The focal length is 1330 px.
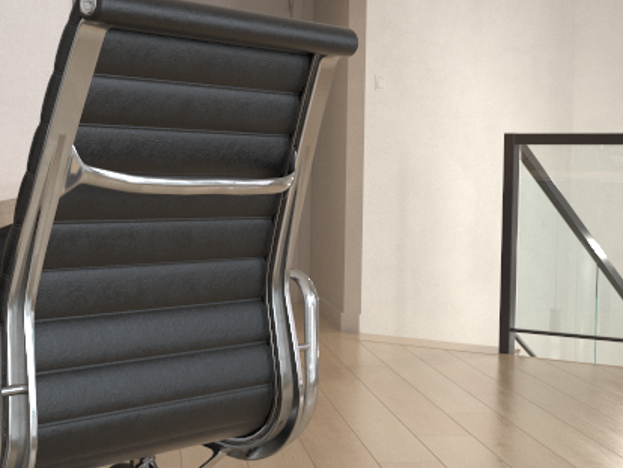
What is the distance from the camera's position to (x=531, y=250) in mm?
5953

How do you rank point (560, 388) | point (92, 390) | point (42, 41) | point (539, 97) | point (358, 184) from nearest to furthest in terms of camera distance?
point (92, 390), point (42, 41), point (560, 388), point (358, 184), point (539, 97)

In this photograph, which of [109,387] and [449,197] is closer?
[109,387]

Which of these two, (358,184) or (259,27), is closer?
(259,27)

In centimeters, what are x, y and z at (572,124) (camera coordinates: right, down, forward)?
(167, -70, 849)

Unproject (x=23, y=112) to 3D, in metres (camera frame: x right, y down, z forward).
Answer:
(-0.76, -0.32, 3.60)

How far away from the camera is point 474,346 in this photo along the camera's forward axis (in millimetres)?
6262

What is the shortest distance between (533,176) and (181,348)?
4.40m

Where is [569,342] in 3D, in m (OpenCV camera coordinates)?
(1.28, 0.54, 6.53)

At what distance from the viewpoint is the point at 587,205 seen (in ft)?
19.0

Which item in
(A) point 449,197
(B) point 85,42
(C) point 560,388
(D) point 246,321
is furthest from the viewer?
(A) point 449,197

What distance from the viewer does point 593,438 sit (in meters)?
4.07

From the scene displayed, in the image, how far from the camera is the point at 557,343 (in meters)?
6.44

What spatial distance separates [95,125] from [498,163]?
6412mm

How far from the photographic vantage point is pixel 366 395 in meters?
4.85

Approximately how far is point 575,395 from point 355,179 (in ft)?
7.18

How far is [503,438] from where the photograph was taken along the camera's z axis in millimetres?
4062

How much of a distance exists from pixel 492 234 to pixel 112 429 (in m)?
6.29

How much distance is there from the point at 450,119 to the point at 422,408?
306 cm

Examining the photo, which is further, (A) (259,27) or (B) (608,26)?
(B) (608,26)

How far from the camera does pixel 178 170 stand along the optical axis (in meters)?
1.65

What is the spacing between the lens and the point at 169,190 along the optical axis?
1558 millimetres

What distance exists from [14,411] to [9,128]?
2223mm
